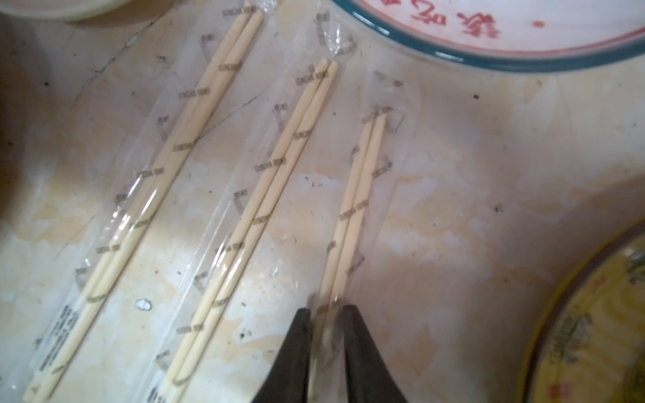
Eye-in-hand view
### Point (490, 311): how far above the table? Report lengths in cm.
Around 0.0 centimeters.

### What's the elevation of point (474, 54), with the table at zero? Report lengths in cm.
Around 2.0 centimeters.

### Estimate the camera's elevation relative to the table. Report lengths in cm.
Around 10.0 centimeters.

